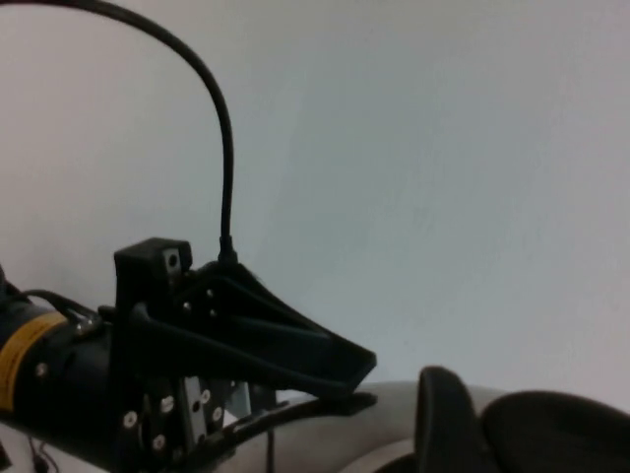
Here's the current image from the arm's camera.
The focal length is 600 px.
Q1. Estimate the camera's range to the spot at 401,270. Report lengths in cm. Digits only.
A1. 57.2

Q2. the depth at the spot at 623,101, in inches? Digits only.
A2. 20.0

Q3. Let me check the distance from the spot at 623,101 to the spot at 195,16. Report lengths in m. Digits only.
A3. 0.392

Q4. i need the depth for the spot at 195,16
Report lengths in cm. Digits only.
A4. 57.2

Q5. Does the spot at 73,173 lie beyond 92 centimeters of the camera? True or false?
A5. false

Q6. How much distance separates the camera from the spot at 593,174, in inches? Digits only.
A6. 20.6

